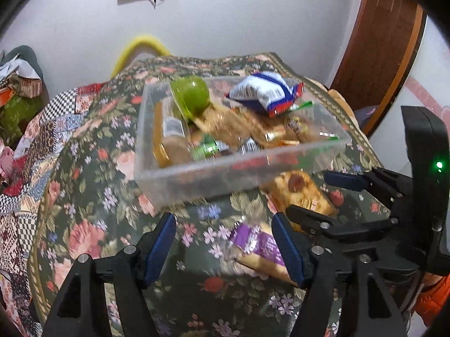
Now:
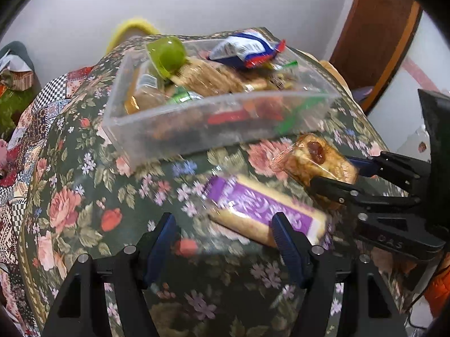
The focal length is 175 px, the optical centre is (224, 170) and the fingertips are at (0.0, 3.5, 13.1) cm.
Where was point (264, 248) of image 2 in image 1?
[280, 283]
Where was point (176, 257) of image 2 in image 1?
[205, 293]
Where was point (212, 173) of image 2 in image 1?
[237, 221]
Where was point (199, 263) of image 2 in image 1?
[225, 298]
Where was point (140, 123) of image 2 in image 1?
[171, 177]
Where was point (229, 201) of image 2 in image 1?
[253, 247]
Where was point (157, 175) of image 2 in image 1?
[183, 217]
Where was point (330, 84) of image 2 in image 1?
[340, 122]
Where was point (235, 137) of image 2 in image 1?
[255, 181]
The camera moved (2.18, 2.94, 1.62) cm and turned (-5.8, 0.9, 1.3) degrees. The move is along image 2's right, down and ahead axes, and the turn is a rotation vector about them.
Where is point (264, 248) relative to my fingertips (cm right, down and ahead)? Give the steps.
Match in image 1: (280, 283)
Lens distortion: too large to triangulate
Depth by eye ≈ 13.4 cm
Right of the camera ≈ 3.3 cm
Down from the camera ≈ 6.6 cm
Offset = (right, down, depth) − fingertips = (3.3, 6.6, 13.4) − (0.0, 3.5, 13.1) = (3.3, 3.1, 0.3) cm
Would closing now pinch that exact spot? no
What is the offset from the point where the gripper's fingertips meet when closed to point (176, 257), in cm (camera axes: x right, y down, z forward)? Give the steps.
Match in image 1: (205, 293)
Lens distortion: too large to triangulate
Depth by eye ≈ 12.9 cm
Right of the camera ≈ -4.1 cm
Down from the camera ≈ 7.4 cm
Offset = (right, down, depth) − fingertips = (-4.1, 7.4, 12.9) − (0.0, 3.5, 13.1) = (-4.1, 3.9, -0.2) cm
Would closing now pinch that exact spot? no
